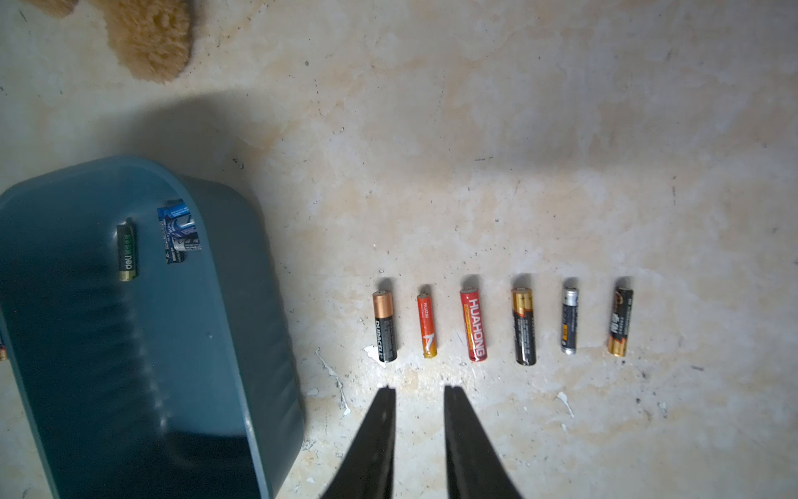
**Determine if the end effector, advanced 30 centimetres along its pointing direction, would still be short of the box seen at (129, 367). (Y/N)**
N

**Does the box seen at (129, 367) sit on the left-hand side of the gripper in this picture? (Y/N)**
Y

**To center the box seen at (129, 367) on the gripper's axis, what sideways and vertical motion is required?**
left: 23.9 centimetres; down: 10.3 centimetres

